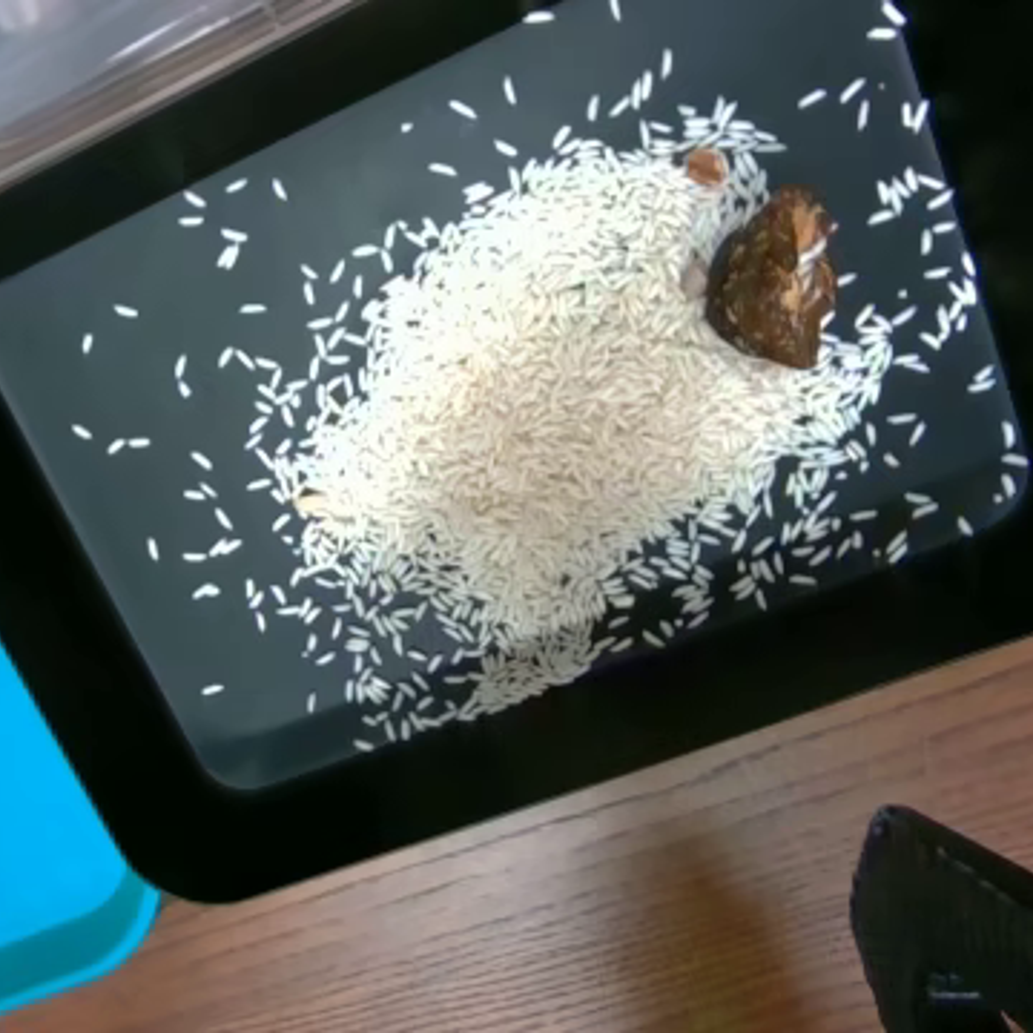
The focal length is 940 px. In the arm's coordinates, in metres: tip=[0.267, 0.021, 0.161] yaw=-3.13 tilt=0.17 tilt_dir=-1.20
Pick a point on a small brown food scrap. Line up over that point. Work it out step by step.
Small brown food scrap: at (773, 271)
Where the gripper would land: (445, 482)
Error right in the image: about 0.072 m
Error up in the image: about 0.056 m
Image right, in the arm's axes = (cos(yaw), sin(yaw)) = (cos(-3.13), sin(-3.13)) = (-1.000, -0.012)
Image up, in the arm's axes = (-sin(yaw), cos(yaw)) = (0.012, -1.000)
Move = error right * image right + error up * image up = 0.072 * (-1.000, -0.012) + 0.056 * (0.012, -1.000) = (-0.071, -0.057) m
New position = tip + move = (0.267, 0.021) + (-0.071, -0.057) = (0.196, -0.036) m
Distance to move = sqrt((-0.071)^2 + (-0.057)^2) = 0.091 m
Lined up already (within 0.02 m)? 0.091 >= 0.02, so no
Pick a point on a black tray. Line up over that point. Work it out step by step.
Black tray: at (236, 816)
Where the gripper would land: (445, 482)
Error right in the image: about -0.060 m
Error up in the image: about -0.103 m
Image right, in the arm's axes = (cos(yaw), sin(yaw)) = (cos(-3.13), sin(-3.13)) = (-1.000, -0.012)
Image up, in the arm's axes = (-sin(yaw), cos(yaw)) = (0.012, -1.000)
Move = error right * image right + error up * image up = -0.060 * (-1.000, -0.012) + (-0.103) * (0.012, -1.000) = (0.059, 0.104) m
New position = tip + move = (0.267, 0.021) + (0.059, 0.104) = (0.326, 0.125) m
Distance to move = sqrt(0.059^2 + 0.104^2) = 0.120 m
Lined up already (within 0.02 m)? 0.120 >= 0.02, so no
